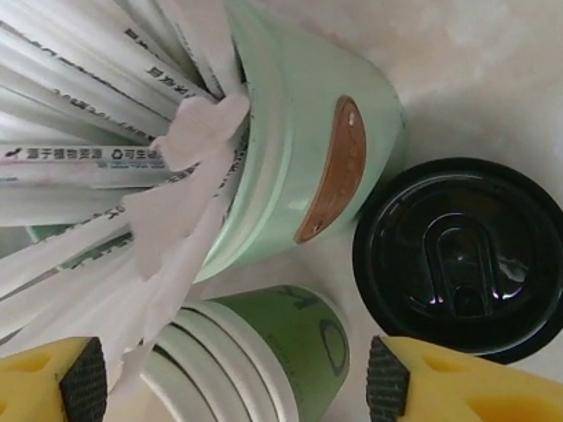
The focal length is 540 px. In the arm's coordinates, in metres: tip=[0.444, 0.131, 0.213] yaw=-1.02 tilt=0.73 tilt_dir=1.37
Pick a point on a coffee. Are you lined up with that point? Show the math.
Coffee: at (467, 257)
Going straight down, the gripper lands at: (451, 243)
Gap right in the picture ≈ 0.006 m
Gap up in the picture ≈ -0.006 m
Picture right, in the arm's axes = (cos(yaw), sin(yaw)) = (cos(-1.02), sin(-1.02)) = (0.523, -0.852)
Picture up, in the arm's axes = (-sin(yaw), cos(yaw)) = (0.852, 0.523)
Move = gap right × picture right + gap up × picture up = 0.006 × (0.523, -0.852) + (-0.006) × (0.852, 0.523) = (-0.002, -0.008) m
Goal = tip + move = (0.444, 0.131) + (-0.002, -0.008) = (0.442, 0.123) m
Distance to move = √((-0.002)² + (-0.008)²) = 0.008 m
Lined up (within 0.02 m)? 0.008 < 0.02, so yes
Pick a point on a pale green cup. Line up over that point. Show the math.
Pale green cup: at (303, 113)
Going straight down, the gripper lands at: (451, 243)
Gap right in the picture ≈ -0.022 m
Gap up in the picture ≈ 0.051 m
Picture right, in the arm's axes = (cos(yaw), sin(yaw)) = (cos(-1.02), sin(-1.02)) = (0.523, -0.852)
Picture up, in the arm's axes = (-sin(yaw), cos(yaw)) = (0.852, 0.523)
Move = gap right × picture right + gap up × picture up = -0.022 × (0.523, -0.852) + 0.051 × (0.852, 0.523) = (0.032, 0.045) m
Goal = tip + move = (0.444, 0.131) + (0.032, 0.045) = (0.476, 0.176) m
Distance to move = √(0.032² + 0.045²) = 0.055 m
Lined up already (within 0.02 m)? 0.055 ≥ 0.02, so no
